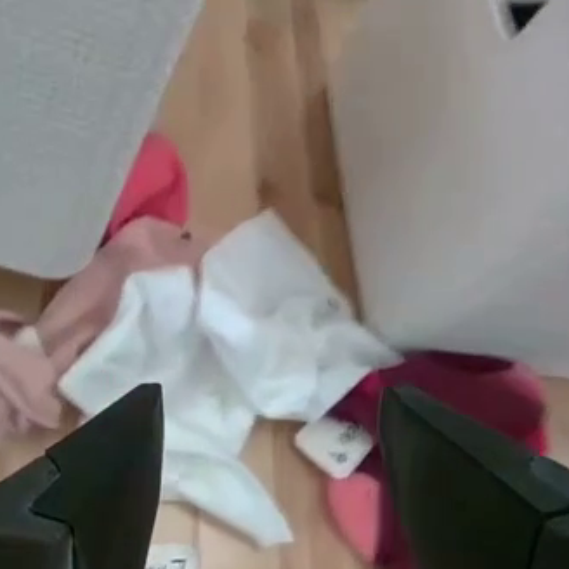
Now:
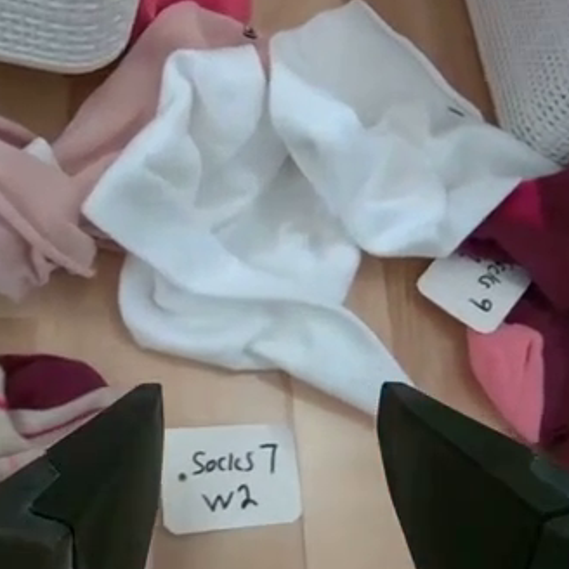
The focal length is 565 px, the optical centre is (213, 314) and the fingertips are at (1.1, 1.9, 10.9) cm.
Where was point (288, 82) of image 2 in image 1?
[212, 297]
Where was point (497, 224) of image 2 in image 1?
[352, 400]
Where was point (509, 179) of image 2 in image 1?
[362, 368]
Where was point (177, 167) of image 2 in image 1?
[129, 355]
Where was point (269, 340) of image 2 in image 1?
[186, 480]
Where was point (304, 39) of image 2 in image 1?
[228, 250]
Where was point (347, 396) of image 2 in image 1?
[239, 525]
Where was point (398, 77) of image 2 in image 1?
[292, 276]
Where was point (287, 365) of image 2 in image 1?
[196, 500]
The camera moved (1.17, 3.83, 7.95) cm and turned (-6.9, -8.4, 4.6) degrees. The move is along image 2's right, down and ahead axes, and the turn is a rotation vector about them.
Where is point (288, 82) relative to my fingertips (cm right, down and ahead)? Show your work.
Match in image 1: (212, 297)
Lens distortion: small
Corrected for the turn = (212, 297) rotated by (6.9, 8.4, -4.6) degrees = (292, 224)
Shift in y = 224 - 82 = 142 px
Pixels from centre = 224 - 314 = -90 px
Depth = (focal length * move down - pixels from centre * move ahead) / shift = (565 * 3.83 - (-90) * 7.95) / 142 = (2163.95 - (-715.5)) / 142 = 2879.45 / 142 = 20.3 cm
Right of the camera = (x - centre x) * depth / focal length = (288 - 213) * 20.3 / 565 = 2.7 cm
Down from the camera = (y - centre y) * depth / focal length = (82 - 314) * 20.3 / 565 = -8.3 cm
Offset = (right, down, depth) - fingertips = (2.7, -8.3, 20.3) - (1.1, 1.9, 10.9) = (1.6, -10.2, 9.4) cm
Between the fingers? no
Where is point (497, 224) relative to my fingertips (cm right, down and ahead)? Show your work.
Match in image 1: (352, 400)
Lens distortion: small
Corrected for the turn = (352, 400) rotated by (6.9, 8.4, -4.6) degrees = (446, 319)
Shift in y = 319 - 224 = 95 px
Pixels from centre = 319 - 314 = 5 px
Depth = (focal length * move down - pixels from centre * move ahead) / shift = (565 * 3.83 - 5 * 7.95) / 95 = (2163.95 - 39.75) / 95 = 2124.2 / 95 = 22.4 cm
Right of the camera = (x - centre x) * depth / focal length = (497 - 213) * 22.4 / 565 = 11.3 cm
Down from the camera = (y - centre y) * depth / focal length = (224 - 314) * 22.4 / 565 = -3.6 cm
Offset = (right, down, depth) - fingertips = (11.3, -3.6, 22.4) - (1.1, 1.9, 10.9) = (10.2, -5.5, 11.5) cm
Between the fingers? no
